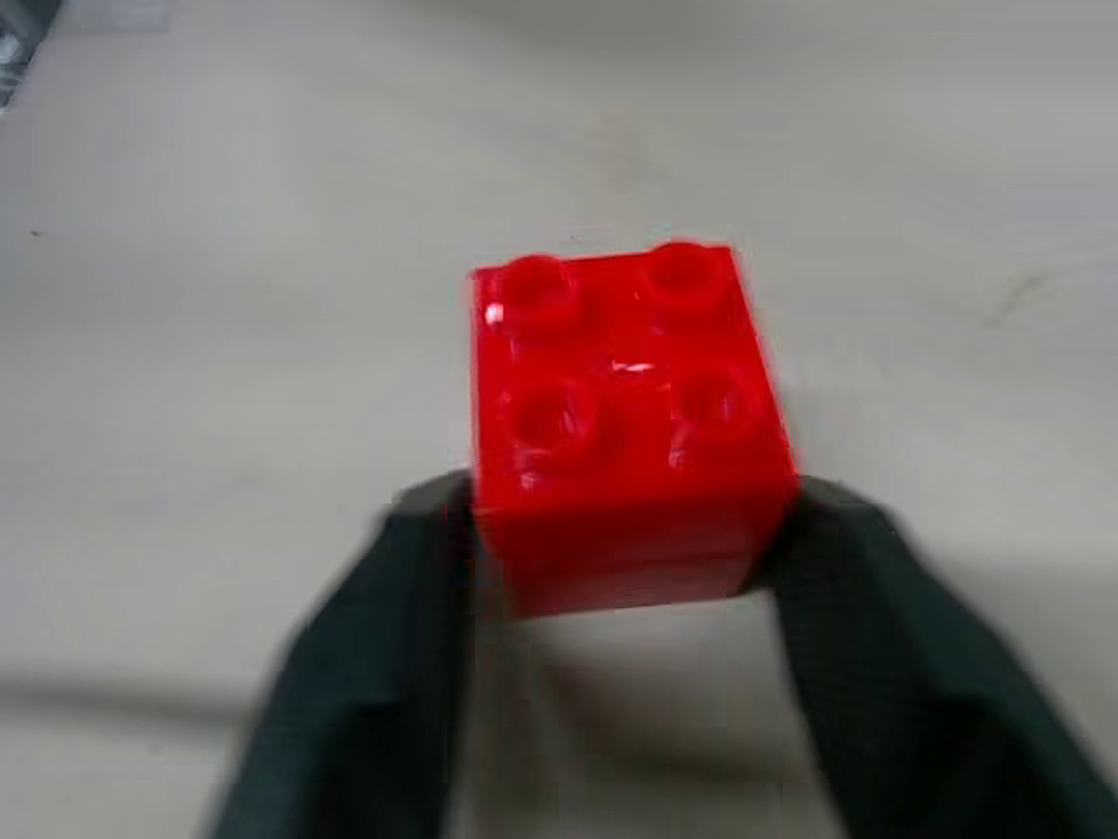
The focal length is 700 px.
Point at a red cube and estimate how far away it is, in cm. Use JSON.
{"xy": [634, 471], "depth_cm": 7.4}
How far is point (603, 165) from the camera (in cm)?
14.9
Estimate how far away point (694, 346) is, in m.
0.081
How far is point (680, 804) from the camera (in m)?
0.085
